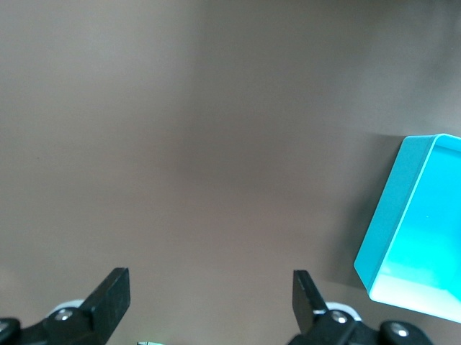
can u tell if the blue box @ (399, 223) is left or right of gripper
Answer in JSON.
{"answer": "right"}
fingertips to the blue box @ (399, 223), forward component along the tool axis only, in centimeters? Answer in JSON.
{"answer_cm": 30.7}
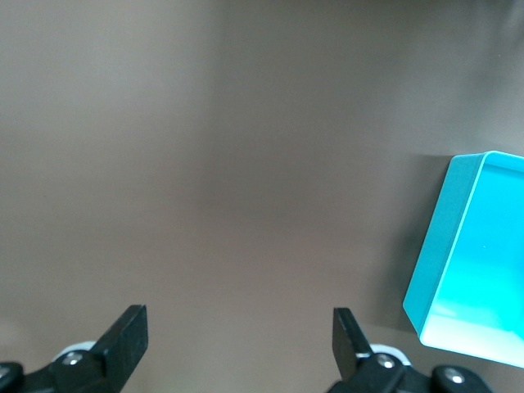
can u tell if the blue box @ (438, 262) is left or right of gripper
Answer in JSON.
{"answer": "right"}
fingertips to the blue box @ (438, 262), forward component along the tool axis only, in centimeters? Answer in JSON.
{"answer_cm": 32.9}
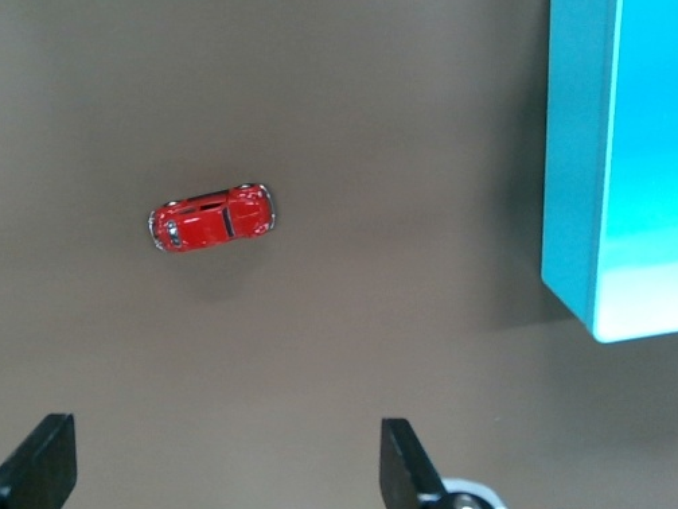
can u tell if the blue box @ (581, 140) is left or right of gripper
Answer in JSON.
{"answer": "right"}
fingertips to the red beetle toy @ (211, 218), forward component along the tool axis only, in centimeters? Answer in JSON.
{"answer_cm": 29.2}
